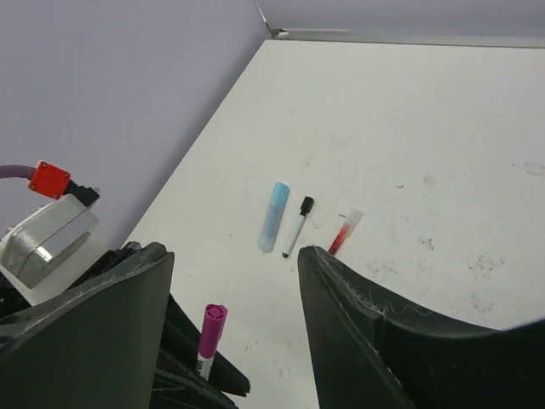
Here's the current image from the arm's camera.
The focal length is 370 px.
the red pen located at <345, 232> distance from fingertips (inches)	16.6
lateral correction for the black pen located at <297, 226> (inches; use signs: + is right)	3.7
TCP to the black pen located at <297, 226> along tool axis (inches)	10.5
